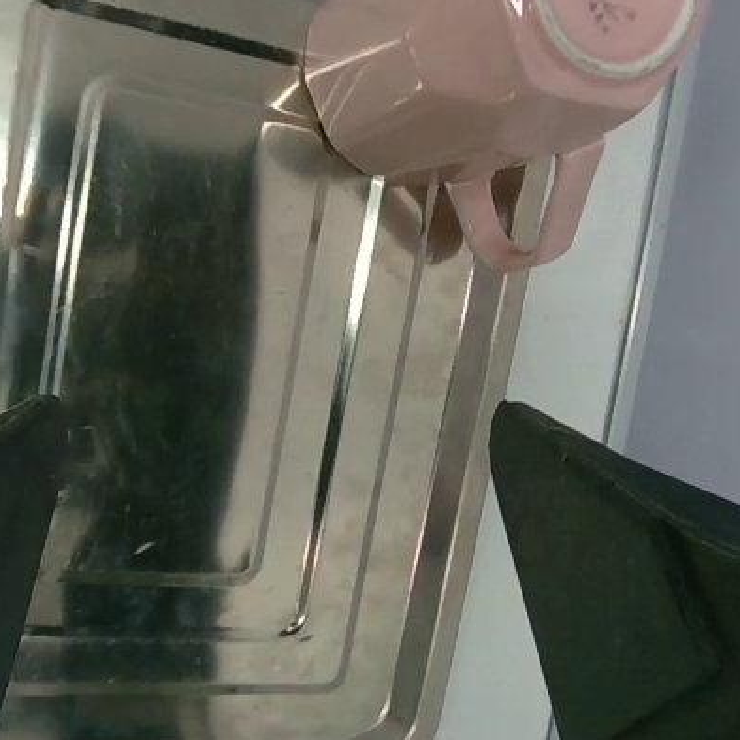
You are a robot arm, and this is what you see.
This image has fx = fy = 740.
What lateral offset do the fingertips have to make up to be aligned with the glazed mauve mug at (531,10) (inches)? Digits only. Positive means right.

2.3

how much further does the gripper need to advance to be level with the glazed mauve mug at (531,10)
Use inches. Digits only.

3.1

